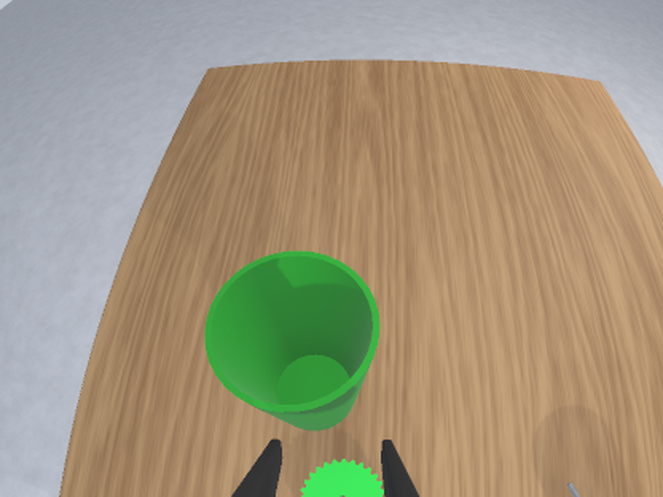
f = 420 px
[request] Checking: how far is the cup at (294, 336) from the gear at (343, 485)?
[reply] about 9.3 centimeters
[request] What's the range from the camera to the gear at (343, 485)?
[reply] about 21.2 centimeters
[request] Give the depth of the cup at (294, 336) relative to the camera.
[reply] about 24.9 centimeters
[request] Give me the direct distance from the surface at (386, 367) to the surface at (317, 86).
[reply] about 32.5 centimeters
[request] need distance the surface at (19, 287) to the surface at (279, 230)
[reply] about 119.6 centimeters
